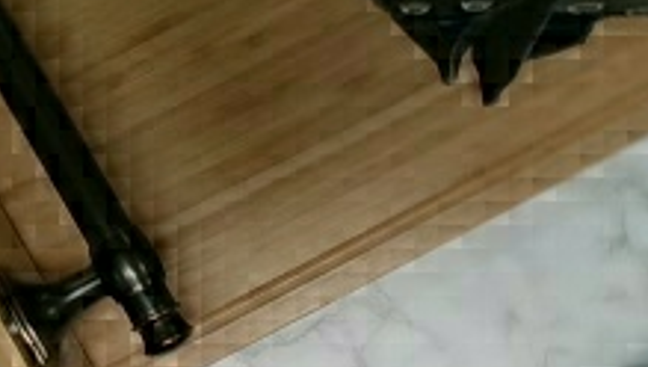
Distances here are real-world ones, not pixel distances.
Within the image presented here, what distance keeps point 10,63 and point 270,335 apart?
195mm

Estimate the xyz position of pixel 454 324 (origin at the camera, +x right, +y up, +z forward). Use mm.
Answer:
(71, -77, 496)

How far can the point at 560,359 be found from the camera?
0.497m

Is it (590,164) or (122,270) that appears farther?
(590,164)

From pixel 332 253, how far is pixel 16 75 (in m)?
0.182

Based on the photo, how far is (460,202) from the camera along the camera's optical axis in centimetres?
49.0

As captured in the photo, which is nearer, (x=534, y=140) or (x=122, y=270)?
(x=122, y=270)

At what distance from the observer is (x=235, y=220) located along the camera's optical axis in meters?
0.484

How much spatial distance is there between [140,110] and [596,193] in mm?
251

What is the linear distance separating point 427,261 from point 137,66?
188mm

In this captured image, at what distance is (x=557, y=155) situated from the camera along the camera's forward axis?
1.622 feet

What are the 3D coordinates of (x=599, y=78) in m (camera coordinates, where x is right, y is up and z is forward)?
(0.147, 0.056, 0.498)

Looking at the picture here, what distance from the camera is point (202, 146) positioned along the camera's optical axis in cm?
48.6

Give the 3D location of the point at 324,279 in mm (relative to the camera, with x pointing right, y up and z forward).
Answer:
(0, -51, 483)

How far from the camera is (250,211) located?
1.589 feet

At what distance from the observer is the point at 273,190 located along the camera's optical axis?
1.594 feet

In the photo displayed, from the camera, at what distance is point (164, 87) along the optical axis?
0.487m

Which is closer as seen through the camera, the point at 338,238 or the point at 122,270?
the point at 122,270

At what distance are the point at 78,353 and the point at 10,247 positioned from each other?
0.062m

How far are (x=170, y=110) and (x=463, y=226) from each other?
168mm

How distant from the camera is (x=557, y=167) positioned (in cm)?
49.4
